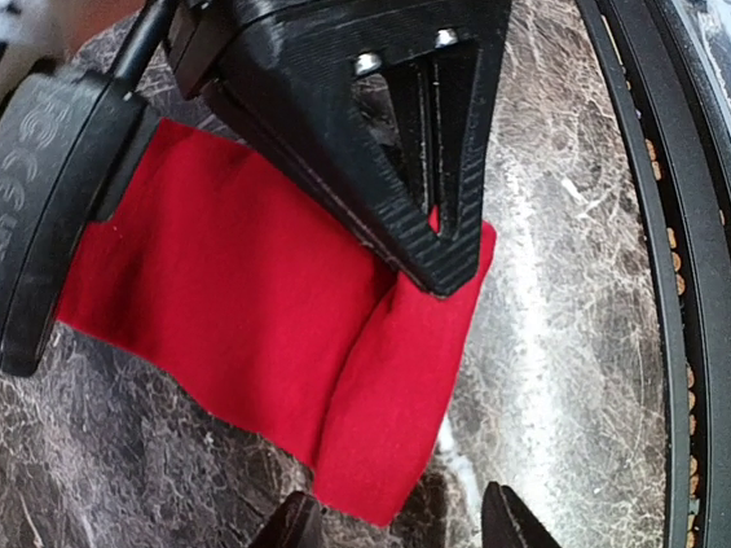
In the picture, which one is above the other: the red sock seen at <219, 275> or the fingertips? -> the red sock seen at <219, 275>
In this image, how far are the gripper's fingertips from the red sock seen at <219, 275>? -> 8.6 centimeters
